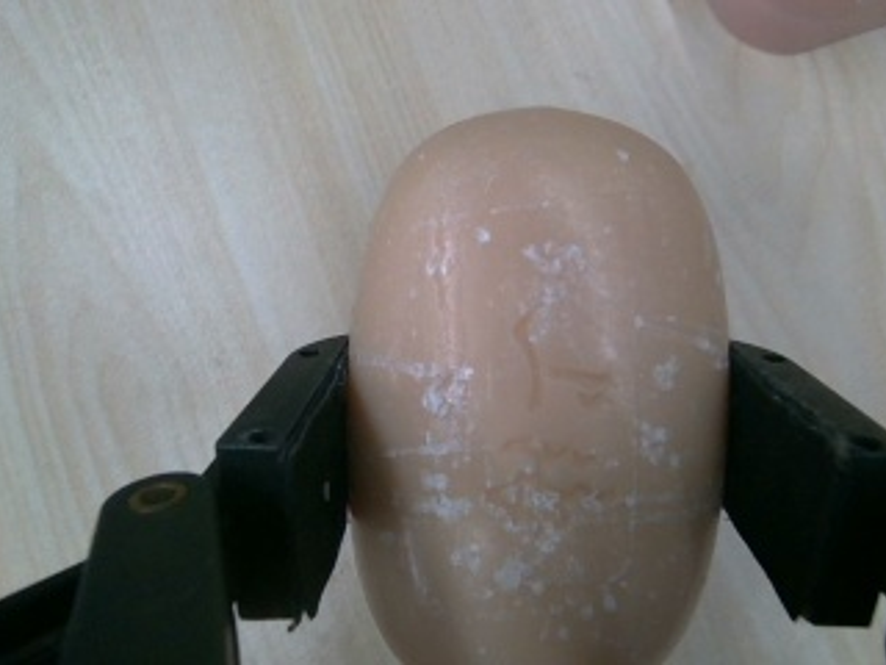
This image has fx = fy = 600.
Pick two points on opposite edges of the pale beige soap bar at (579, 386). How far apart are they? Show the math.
Actual span ≈ 5.0 cm
Endpoints: (353, 386), (726, 386)
Span in the image = 726 - 353 = 373 px
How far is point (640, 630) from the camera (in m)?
0.075
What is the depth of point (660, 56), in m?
0.151
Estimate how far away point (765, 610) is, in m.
0.145
